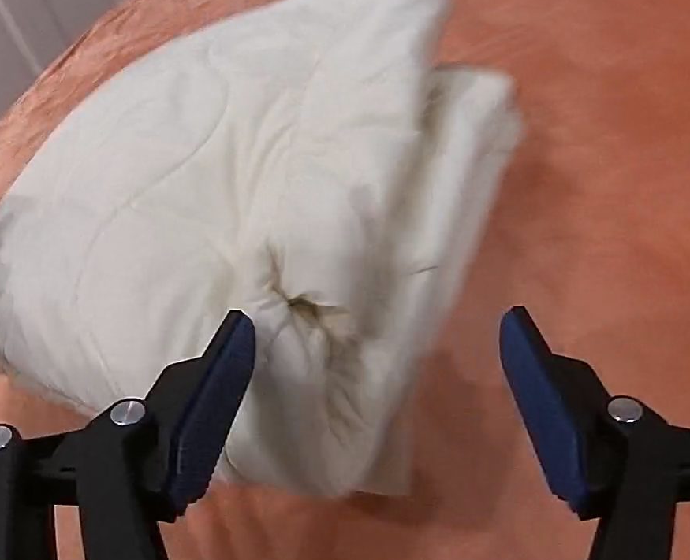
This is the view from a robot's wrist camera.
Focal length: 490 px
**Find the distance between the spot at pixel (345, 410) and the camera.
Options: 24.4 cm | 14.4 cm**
14.4 cm

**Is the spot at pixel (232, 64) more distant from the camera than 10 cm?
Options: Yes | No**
Yes

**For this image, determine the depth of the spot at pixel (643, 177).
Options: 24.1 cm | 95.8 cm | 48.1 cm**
24.1 cm

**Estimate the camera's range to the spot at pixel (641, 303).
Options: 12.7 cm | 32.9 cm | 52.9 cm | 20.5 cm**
20.5 cm

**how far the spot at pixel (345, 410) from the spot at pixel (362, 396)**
0.7 cm

